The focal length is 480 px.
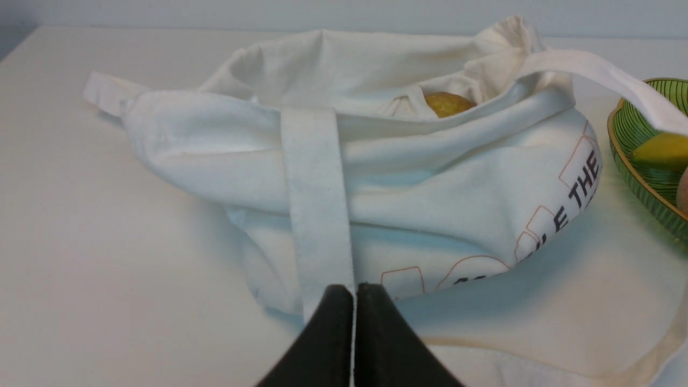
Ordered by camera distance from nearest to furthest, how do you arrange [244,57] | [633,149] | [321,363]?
[321,363] < [244,57] < [633,149]

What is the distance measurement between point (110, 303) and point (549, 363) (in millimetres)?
239

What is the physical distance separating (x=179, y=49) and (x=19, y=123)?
0.173 metres

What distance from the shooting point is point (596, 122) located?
1.409ft

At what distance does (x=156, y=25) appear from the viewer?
54.2 centimetres

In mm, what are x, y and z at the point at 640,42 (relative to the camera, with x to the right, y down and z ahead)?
(343, -183, 567)

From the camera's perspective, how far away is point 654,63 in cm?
53.0

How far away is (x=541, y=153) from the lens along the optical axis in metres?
0.237

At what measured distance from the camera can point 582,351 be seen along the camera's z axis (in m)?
0.263

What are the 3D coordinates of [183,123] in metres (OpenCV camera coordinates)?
(-0.075, -0.035, 0.223)

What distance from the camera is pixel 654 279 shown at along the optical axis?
1.000 feet

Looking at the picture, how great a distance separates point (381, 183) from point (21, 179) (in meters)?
0.272

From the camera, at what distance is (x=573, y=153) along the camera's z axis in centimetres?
23.8

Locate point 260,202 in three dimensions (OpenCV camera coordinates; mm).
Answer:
(-38, 1, 216)

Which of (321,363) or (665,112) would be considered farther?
(665,112)

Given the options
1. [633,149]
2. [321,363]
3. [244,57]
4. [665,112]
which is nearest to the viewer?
[321,363]

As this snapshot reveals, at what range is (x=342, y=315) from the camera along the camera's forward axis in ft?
0.318

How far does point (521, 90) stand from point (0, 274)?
305 mm

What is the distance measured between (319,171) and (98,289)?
16.2 centimetres

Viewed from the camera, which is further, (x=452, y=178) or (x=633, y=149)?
(x=633, y=149)

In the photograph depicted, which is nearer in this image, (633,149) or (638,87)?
(638,87)

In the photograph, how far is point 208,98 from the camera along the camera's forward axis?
0.219 meters

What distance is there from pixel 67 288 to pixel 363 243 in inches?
6.93
